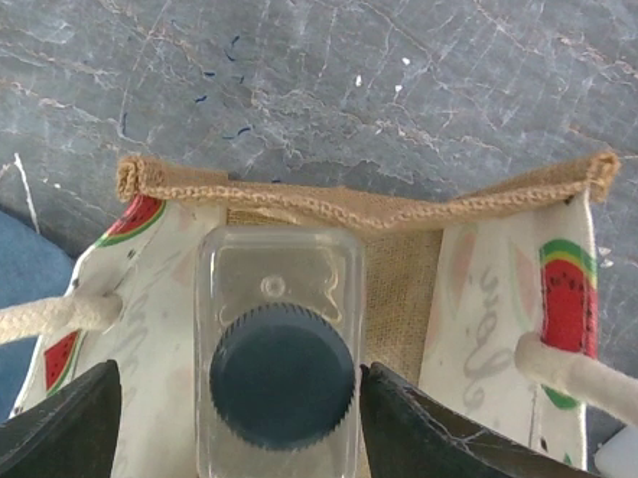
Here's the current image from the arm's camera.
1. Is the black cap left or right of the robot hand?
A) left B) right
B
